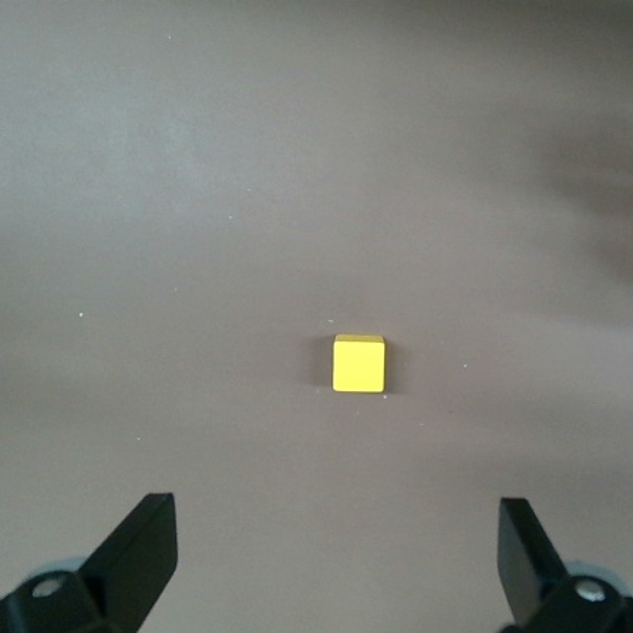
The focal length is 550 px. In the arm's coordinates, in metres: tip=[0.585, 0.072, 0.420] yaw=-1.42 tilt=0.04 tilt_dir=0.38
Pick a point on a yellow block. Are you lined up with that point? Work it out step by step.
Yellow block: pixel (357, 352)
Spot straight below the gripper: (368, 343)
Gap right in the picture ≈ -0.010 m
Gap up in the picture ≈ -0.008 m
Picture right, in the arm's axes = (cos(yaw), sin(yaw)) = (cos(-1.42), sin(-1.42)) = (0.150, -0.989)
Picture up, in the arm's axes = (-sin(yaw), cos(yaw)) = (0.989, 0.150)
Move = gap right × picture right + gap up × picture up = -0.010 × (0.150, -0.989) + (-0.008) × (0.989, 0.150) = (-0.009, 0.009) m
Goal = tip + move = (0.585, 0.072) + (-0.009, 0.009) = (0.576, 0.081) m
Distance to move = √((-0.009)² + 0.009²) = 0.013 m
Lined up (within 0.02 m)? 0.013 < 0.02, so yes
